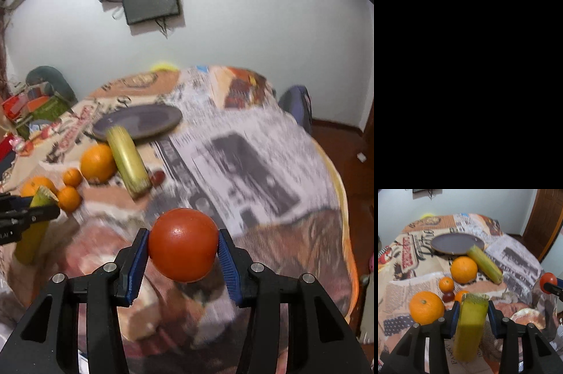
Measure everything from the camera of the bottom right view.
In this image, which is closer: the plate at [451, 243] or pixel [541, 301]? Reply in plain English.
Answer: In the depth comparison of the plate at [451, 243] and pixel [541, 301], the closer one is pixel [541, 301].
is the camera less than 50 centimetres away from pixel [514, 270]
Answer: Yes
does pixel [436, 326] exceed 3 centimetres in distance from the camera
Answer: Yes
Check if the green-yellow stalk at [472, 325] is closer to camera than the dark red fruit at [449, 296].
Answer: Yes
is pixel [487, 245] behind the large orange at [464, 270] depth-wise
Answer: Yes
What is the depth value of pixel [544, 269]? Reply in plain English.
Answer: From where the picture was taken, pixel [544, 269] is about 38.4 inches away.
